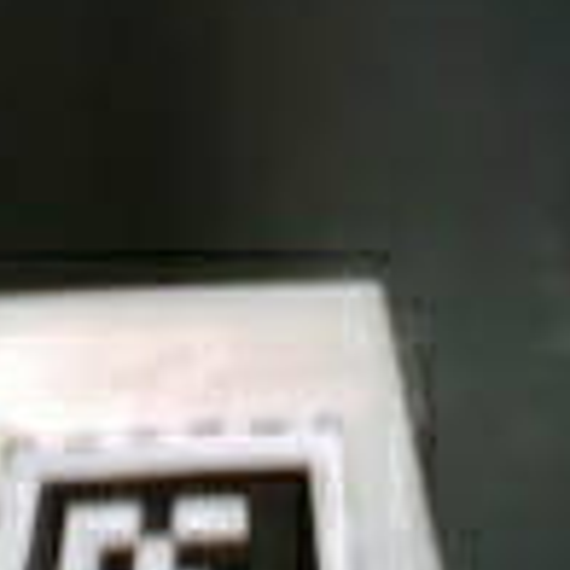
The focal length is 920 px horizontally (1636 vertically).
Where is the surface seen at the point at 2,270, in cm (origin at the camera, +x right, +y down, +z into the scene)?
(-4.1, -0.1, 13.4)

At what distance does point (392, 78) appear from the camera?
0.424ft

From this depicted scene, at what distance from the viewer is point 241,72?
0.419ft

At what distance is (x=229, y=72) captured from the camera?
0.13 metres

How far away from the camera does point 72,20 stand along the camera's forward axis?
0.407 ft

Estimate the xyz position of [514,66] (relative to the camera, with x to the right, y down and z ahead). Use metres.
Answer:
(0.032, -0.017, 0.130)

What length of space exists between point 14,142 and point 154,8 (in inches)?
0.90

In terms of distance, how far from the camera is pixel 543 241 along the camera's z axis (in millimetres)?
138

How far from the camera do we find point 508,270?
139 millimetres

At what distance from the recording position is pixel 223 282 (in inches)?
5.37

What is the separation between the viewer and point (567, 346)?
0.14m

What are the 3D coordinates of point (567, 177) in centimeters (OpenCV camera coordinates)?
(4.1, -0.9, 13.5)

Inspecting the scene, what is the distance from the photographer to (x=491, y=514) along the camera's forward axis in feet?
0.49
